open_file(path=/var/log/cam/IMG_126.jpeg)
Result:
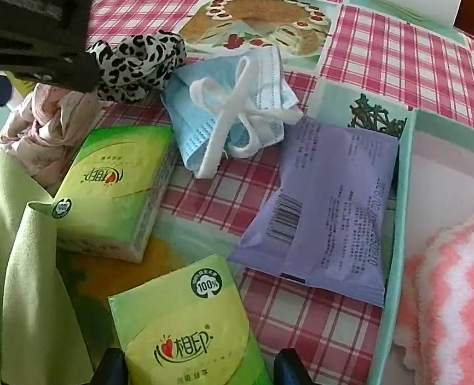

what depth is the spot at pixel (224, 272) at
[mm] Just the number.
117

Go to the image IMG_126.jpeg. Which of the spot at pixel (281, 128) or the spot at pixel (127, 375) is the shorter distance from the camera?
spot at pixel (127, 375)

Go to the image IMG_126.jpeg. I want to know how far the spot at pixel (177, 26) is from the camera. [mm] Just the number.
258

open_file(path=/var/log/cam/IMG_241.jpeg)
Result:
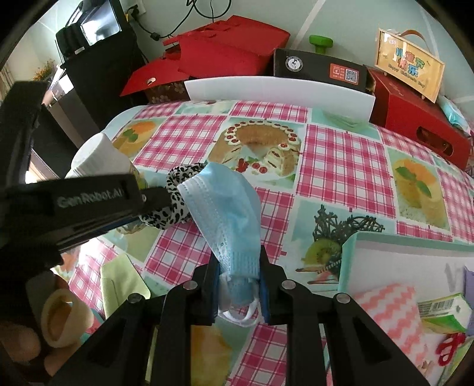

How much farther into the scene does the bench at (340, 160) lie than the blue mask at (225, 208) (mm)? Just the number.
87

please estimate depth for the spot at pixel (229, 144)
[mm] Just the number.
233

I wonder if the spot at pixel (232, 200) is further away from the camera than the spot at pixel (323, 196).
no

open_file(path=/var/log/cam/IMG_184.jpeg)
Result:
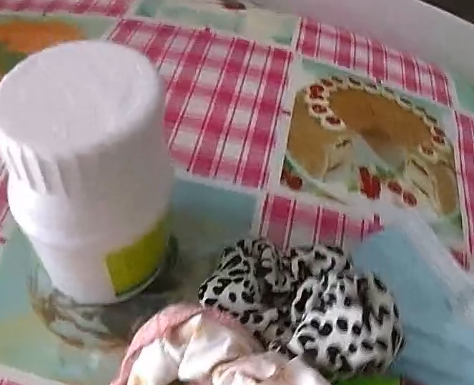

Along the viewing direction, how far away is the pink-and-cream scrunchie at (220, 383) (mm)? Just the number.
124

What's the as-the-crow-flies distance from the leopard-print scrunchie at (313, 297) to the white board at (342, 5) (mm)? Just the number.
301

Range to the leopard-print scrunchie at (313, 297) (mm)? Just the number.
147

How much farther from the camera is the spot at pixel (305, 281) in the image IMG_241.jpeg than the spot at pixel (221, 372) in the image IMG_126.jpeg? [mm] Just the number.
36

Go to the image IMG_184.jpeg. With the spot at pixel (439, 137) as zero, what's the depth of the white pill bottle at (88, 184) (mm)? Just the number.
-166

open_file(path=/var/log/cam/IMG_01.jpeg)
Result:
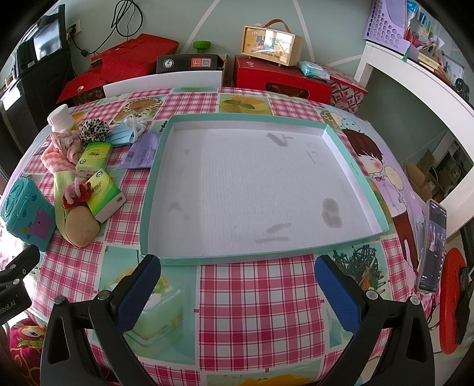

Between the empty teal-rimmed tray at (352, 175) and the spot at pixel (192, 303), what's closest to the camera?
spot at pixel (192, 303)

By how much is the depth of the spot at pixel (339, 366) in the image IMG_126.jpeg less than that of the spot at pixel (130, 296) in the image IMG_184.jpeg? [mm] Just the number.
62

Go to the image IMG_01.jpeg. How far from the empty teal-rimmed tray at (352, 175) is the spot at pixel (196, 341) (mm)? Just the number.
304

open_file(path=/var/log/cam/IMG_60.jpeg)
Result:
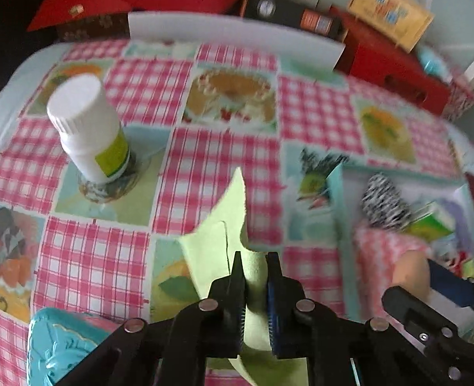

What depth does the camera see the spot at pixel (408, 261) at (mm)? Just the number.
120

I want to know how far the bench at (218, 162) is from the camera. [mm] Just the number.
250

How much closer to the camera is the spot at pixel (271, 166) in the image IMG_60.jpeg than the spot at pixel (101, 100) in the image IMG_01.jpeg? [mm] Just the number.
104

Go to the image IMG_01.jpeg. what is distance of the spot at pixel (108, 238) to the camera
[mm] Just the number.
176

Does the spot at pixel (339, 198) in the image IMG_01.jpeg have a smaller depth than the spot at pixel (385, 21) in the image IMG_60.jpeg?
yes

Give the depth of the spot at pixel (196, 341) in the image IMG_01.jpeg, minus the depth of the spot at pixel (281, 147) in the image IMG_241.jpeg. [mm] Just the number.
-88

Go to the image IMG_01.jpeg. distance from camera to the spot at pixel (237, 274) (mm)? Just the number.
169

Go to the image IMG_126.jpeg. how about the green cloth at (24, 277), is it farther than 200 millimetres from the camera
no

